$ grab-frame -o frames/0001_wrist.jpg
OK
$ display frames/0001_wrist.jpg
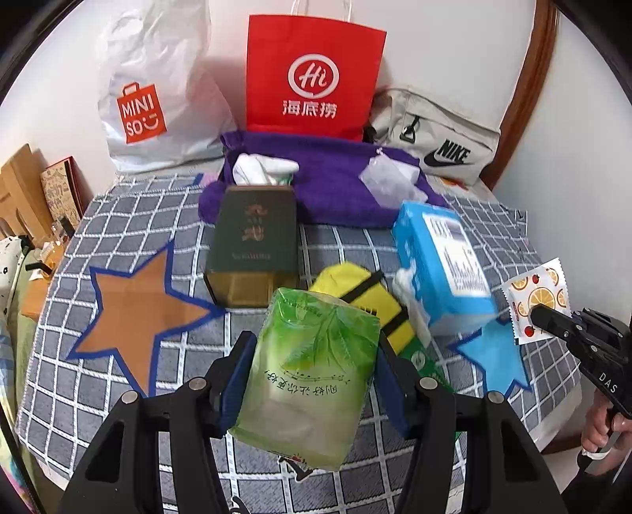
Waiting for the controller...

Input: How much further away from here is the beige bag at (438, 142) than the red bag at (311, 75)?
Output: 93 mm
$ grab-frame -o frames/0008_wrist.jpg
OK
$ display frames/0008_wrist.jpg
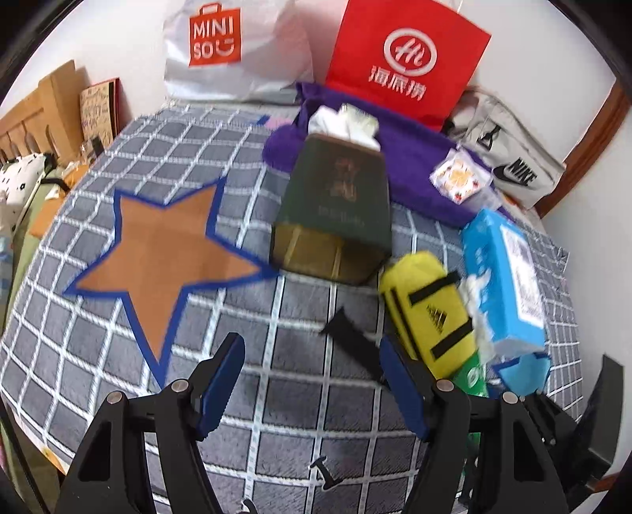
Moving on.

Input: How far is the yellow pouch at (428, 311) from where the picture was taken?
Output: 180 mm
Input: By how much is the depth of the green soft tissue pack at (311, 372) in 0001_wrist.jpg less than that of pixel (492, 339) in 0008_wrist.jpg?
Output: 75 mm
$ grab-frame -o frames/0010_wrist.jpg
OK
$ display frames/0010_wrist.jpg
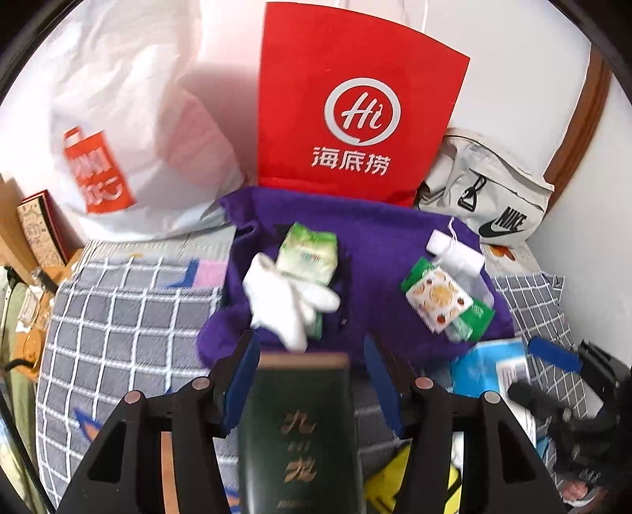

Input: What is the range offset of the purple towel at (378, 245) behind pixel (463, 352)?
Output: 105 mm
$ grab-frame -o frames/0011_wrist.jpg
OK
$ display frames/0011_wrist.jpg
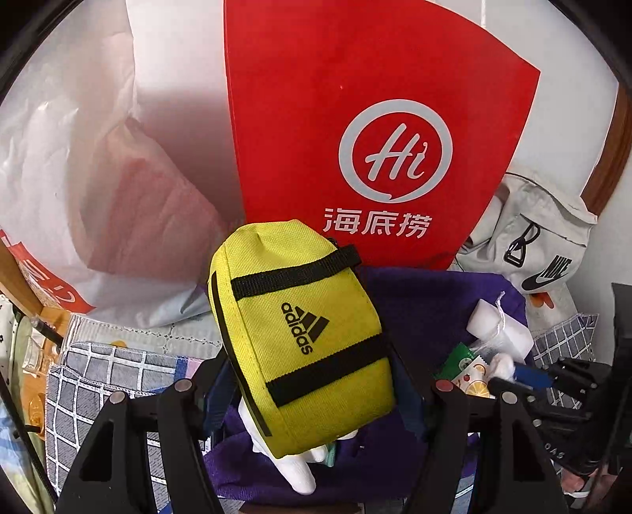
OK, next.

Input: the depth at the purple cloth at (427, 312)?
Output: 244 mm
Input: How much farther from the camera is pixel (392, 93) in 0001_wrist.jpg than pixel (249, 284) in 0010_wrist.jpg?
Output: 151 mm
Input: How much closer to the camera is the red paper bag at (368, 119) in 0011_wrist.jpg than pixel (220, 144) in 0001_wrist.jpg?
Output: 234 mm
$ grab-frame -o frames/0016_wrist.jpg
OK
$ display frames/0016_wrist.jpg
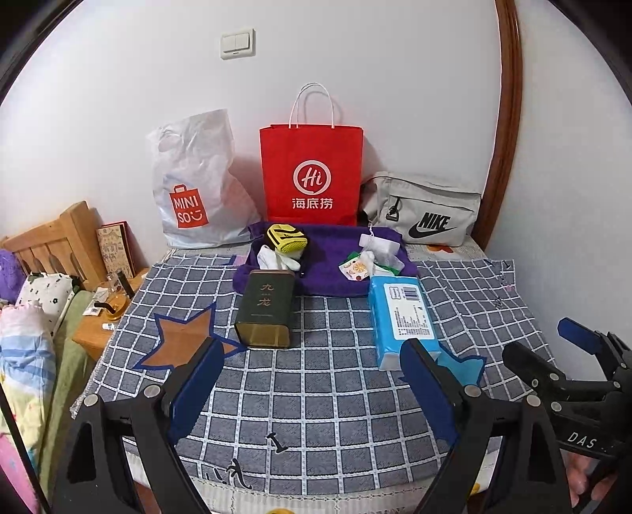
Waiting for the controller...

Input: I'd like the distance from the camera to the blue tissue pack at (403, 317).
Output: 341 mm
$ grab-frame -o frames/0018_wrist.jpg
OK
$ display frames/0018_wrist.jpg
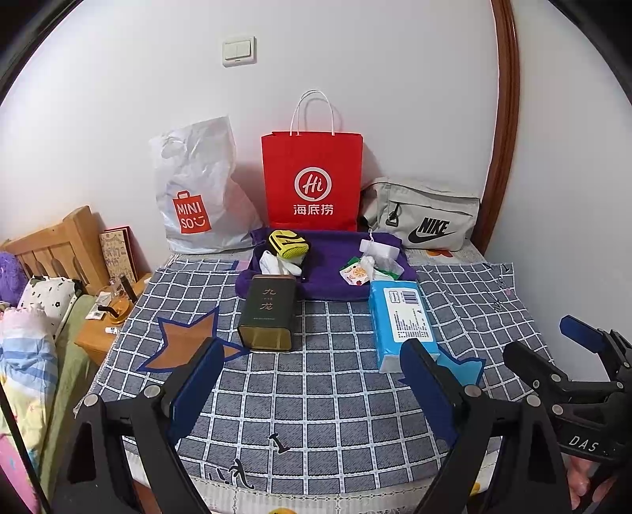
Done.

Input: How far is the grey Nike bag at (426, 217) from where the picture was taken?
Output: 561 mm
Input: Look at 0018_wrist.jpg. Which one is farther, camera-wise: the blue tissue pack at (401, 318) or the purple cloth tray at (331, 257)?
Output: the purple cloth tray
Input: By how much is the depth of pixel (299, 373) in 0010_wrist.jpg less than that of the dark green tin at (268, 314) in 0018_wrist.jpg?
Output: 198 mm
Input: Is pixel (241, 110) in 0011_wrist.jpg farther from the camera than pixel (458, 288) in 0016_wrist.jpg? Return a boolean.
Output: false
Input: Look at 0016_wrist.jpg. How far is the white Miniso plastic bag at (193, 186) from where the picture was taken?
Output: 433 mm
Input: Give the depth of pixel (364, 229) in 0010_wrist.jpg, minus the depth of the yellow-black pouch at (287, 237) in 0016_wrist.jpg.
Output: -163 mm
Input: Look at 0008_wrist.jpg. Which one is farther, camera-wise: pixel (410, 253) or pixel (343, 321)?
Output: pixel (410, 253)
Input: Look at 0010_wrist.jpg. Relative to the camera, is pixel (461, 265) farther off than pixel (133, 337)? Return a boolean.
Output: true
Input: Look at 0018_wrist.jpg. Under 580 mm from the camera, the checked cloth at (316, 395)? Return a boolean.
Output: true
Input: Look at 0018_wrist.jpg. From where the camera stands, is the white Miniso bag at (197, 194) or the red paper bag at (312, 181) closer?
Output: the white Miniso bag
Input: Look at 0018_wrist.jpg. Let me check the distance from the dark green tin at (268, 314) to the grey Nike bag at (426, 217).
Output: 462 mm
